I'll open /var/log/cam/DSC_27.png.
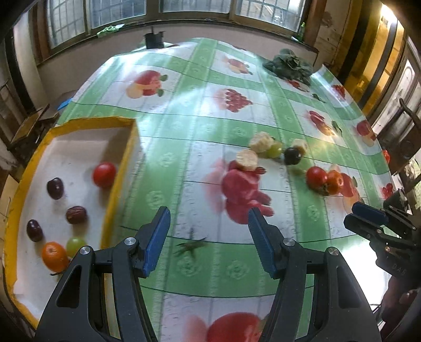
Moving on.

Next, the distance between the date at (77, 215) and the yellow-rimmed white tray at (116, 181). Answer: 7.4 centimeters
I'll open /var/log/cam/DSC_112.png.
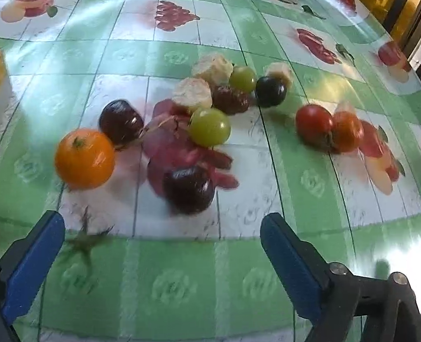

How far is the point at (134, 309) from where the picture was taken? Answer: 11.4 centimeters
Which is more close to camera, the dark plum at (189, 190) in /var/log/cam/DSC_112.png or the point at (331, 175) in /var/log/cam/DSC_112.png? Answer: the dark plum at (189, 190) in /var/log/cam/DSC_112.png
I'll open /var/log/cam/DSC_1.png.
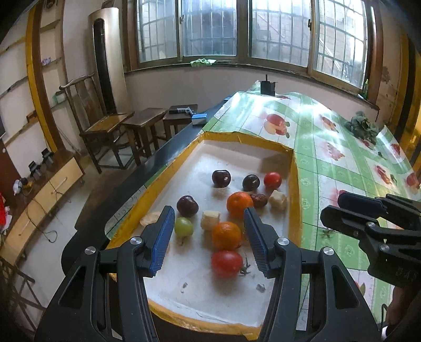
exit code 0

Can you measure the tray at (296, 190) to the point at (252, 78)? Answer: 132.6 centimeters
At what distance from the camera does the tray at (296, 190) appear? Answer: 20.7 centimeters
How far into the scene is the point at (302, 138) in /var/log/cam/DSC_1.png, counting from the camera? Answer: 39.3 centimeters
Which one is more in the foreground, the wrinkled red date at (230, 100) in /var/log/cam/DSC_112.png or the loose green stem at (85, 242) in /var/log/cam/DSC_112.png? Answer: the loose green stem
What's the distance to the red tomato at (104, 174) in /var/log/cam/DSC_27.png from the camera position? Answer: 15.7 centimeters
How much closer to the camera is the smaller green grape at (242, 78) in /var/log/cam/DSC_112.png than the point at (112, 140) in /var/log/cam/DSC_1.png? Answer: 95.8 centimeters
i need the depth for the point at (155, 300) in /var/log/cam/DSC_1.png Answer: 12.7 centimeters
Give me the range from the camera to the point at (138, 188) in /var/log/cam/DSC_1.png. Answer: 26.3 centimeters
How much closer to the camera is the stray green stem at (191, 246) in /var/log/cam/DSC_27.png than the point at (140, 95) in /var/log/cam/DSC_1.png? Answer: 150.9 centimeters
